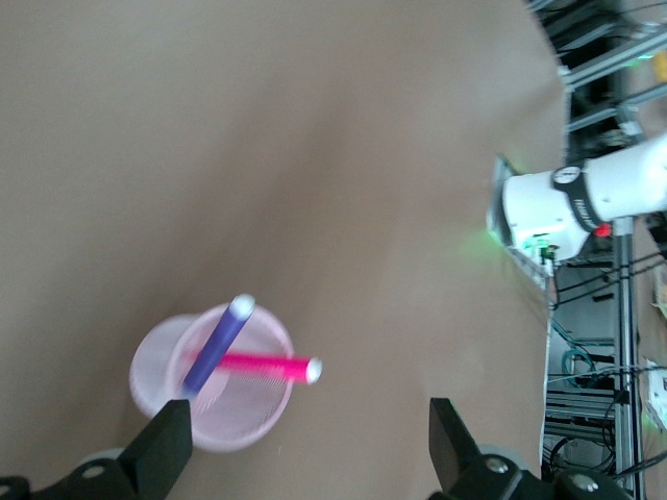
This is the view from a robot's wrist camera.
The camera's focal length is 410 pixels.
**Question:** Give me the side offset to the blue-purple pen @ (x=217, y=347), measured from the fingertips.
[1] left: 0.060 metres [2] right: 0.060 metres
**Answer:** 1

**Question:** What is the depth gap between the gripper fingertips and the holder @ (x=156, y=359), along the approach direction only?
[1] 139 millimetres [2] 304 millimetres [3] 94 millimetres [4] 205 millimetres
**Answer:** 1

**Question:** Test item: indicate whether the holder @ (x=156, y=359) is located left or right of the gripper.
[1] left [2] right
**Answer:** 1

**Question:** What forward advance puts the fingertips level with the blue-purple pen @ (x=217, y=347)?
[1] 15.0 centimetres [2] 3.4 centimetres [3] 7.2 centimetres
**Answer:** 3

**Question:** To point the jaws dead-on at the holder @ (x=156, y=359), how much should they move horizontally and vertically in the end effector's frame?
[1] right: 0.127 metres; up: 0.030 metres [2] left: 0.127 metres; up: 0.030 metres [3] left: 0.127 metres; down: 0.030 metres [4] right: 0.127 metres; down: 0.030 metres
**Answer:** 3

